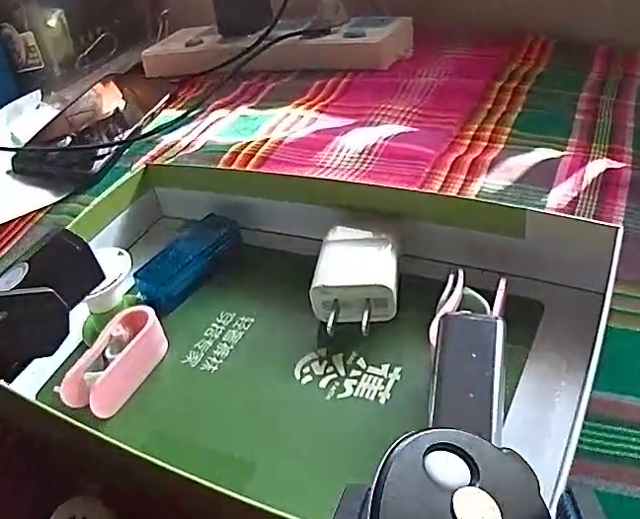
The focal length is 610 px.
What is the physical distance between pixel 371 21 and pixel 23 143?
30.3 centimetres

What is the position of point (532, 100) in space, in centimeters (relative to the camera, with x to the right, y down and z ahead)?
(14.1, -11.4, 39.3)

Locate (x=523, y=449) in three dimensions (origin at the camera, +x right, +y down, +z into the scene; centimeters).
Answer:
(6.4, 6.1, 18.0)

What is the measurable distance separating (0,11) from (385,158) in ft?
1.813

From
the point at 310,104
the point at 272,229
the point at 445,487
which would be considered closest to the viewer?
the point at 445,487

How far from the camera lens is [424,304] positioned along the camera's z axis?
243 mm

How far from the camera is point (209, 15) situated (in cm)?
69.3

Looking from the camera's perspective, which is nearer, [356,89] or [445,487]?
[445,487]

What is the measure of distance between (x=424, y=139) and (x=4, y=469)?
0.285 metres

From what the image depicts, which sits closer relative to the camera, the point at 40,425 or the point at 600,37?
the point at 40,425

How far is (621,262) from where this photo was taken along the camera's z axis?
24.5cm

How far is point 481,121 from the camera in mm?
374

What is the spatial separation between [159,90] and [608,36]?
1.280 ft

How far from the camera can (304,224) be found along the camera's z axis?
11.22 inches

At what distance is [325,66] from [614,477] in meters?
0.406

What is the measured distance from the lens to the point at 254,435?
0.678 ft

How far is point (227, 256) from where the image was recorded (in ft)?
0.968

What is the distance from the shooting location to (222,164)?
0.373 meters

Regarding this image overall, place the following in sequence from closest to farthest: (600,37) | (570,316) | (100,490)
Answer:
1. (100,490)
2. (570,316)
3. (600,37)

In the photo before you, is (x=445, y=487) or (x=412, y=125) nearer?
(x=445, y=487)

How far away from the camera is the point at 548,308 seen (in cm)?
22.7

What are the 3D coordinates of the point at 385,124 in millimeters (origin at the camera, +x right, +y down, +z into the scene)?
(40, -87, 385)
